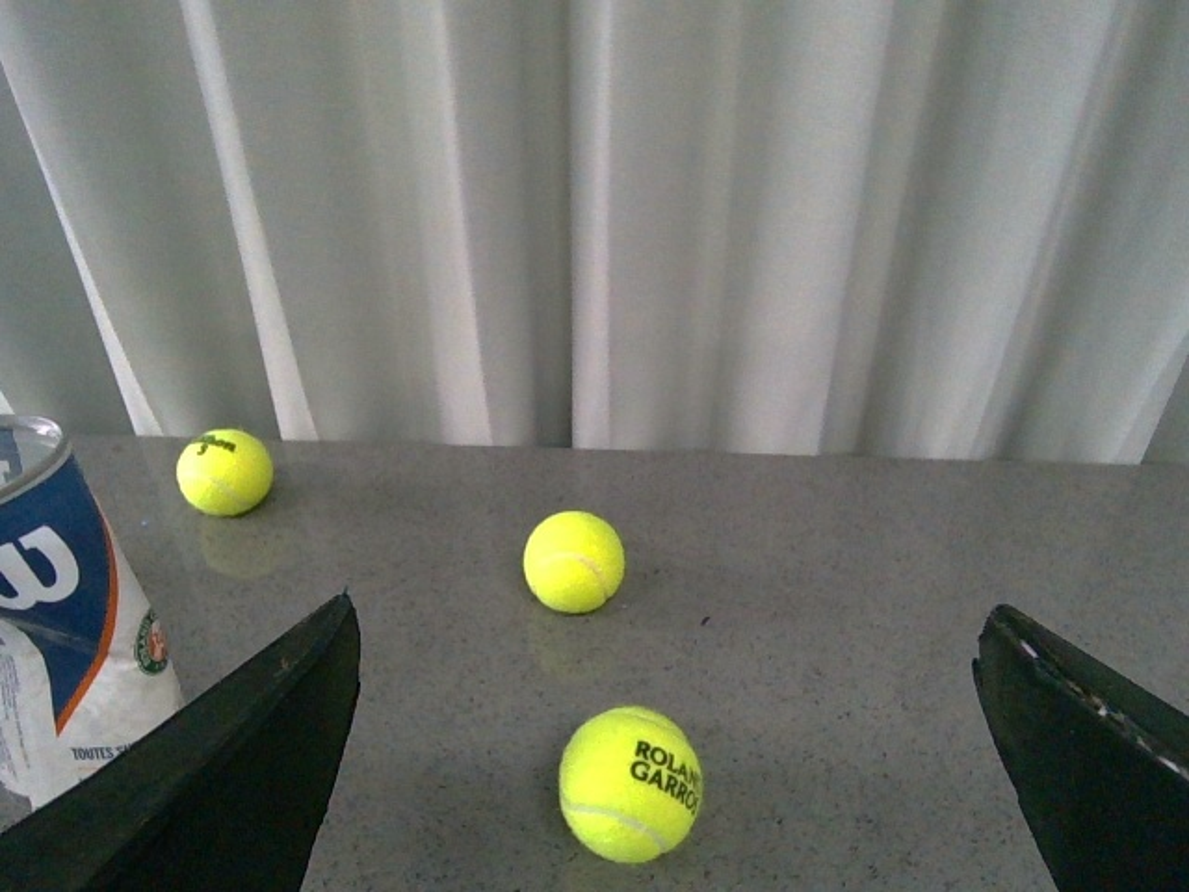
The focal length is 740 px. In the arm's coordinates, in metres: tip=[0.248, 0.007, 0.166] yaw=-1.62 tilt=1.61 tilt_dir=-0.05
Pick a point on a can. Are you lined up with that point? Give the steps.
Can: pixel (65, 625)
Going straight down, the gripper lands: below the image
Error right in the image ≈ -0.196 m
Error up in the image ≈ 0.120 m
Image right, in the arm's axes = (cos(yaw), sin(yaw)) = (cos(-1.62), sin(-1.62)) = (-0.049, -0.999)
Image up, in the arm's axes = (-sin(yaw), cos(yaw)) = (0.999, -0.049)
Move = error right × image right + error up × image up = -0.196 × (-0.049, -0.999) + 0.120 × (0.999, -0.049) = (0.129, 0.190) m
Goal = tip + move = (0.248, 0.007) + (0.129, 0.190) = (0.377, 0.197) m
Distance to move = √(0.129² + 0.190²) = 0.230 m
Lined up (within 0.02 m)? 0.230 ≥ 0.02, so no
